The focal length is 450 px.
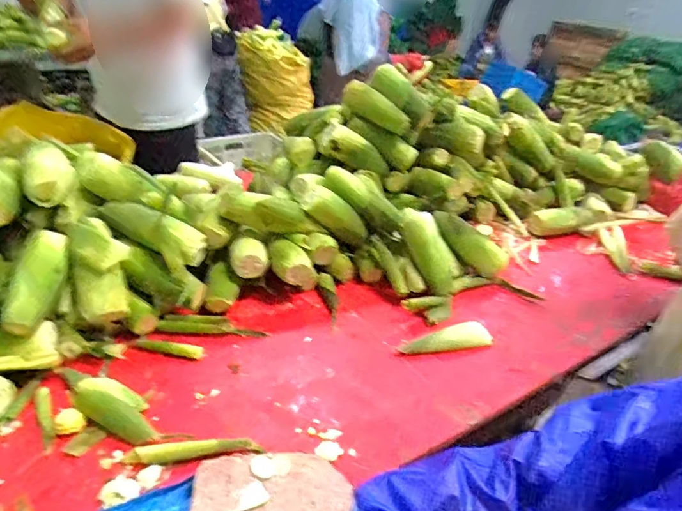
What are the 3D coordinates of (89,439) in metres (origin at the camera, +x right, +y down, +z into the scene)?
(-0.337, 0.247, 0.609)

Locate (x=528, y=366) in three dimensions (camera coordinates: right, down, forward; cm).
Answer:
(33.8, 20.1, 81.9)

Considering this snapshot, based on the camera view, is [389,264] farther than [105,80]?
No

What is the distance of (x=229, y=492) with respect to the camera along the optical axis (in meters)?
0.521

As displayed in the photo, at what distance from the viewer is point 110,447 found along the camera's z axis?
610 mm

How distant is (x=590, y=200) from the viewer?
1268mm

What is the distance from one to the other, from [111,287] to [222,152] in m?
1.361

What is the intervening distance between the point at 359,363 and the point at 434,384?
0.133m

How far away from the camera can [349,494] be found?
533mm

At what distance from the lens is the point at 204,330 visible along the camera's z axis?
81.9 centimetres

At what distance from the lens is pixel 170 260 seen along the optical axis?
2.646ft

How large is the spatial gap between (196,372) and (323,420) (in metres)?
0.224

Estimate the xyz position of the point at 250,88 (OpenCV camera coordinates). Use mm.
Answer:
(-552, -1016, 2766)

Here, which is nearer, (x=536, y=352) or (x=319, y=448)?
(x=319, y=448)

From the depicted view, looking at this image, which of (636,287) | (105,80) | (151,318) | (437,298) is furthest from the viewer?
(105,80)

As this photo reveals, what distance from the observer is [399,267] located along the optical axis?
0.961m

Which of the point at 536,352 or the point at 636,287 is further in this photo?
the point at 636,287

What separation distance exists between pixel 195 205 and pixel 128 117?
34.02 inches

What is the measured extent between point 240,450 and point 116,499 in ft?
0.499

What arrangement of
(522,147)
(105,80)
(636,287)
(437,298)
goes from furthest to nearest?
(105,80)
(522,147)
(636,287)
(437,298)

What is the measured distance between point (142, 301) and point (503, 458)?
2.126 feet

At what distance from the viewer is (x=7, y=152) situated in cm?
142.0

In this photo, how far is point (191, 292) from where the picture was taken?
0.819 m
